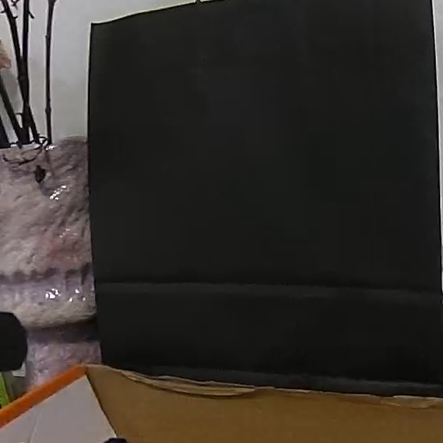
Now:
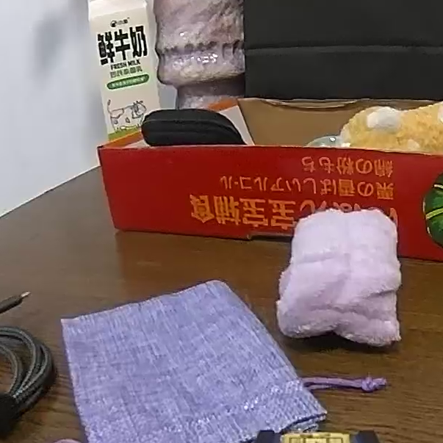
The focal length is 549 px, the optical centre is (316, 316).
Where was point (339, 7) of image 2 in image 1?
[229, 221]
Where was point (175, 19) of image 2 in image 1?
[0, 230]
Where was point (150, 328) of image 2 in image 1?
out of view
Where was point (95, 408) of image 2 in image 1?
out of view
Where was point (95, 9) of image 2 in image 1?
out of view
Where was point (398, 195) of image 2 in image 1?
out of view
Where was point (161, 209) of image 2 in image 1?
out of view
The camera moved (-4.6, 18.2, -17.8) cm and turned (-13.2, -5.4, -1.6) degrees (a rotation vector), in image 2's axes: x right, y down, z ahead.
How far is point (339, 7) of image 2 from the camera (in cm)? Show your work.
Same point in image 1: (229, 221)
Lens distortion: too large to triangulate
Estimated depth ≈ 51.0 cm
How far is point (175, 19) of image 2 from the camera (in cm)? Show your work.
Same point in image 1: (0, 230)
Lens distortion: too large to triangulate
Estimated depth ≈ 55.1 cm
